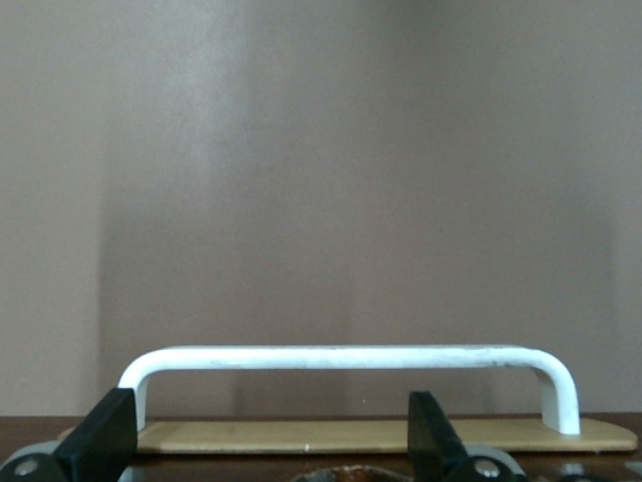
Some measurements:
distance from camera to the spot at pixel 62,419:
21 centimeters
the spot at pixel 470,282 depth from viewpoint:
32 centimeters
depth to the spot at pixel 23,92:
30 centimeters
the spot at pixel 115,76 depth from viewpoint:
31 centimeters
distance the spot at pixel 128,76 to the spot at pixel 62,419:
22 centimeters
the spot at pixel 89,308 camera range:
30 centimeters
